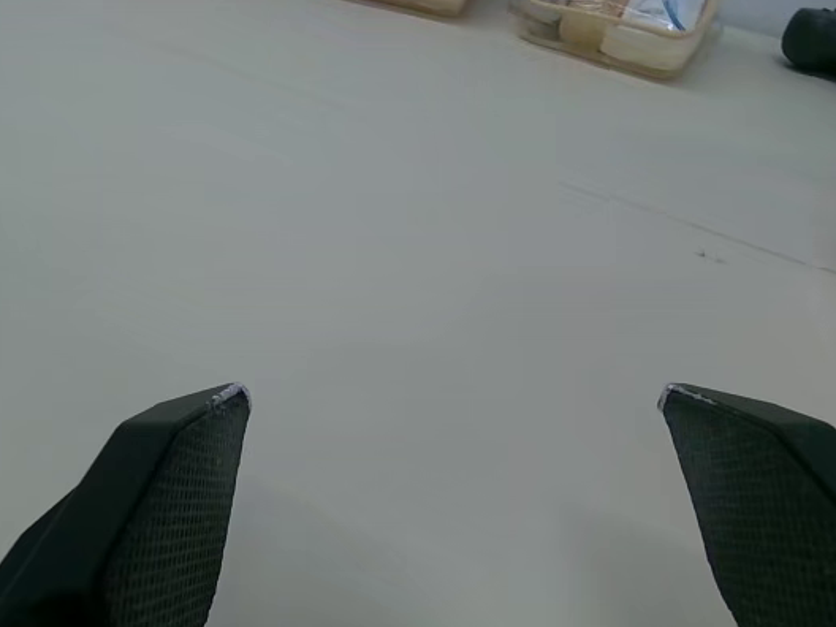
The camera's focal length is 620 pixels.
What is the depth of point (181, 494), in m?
0.073
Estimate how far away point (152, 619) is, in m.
0.064
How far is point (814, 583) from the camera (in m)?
0.065
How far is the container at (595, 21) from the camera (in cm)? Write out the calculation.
Actual span ≈ 13.2 cm
Endpoints: (516, 21), (713, 21)
Span in the image = 713 − 516 = 197 px
Distance = focal length × actual span ÷ span in the image = 620 × 13.2 ÷ 197 = 41.5 cm
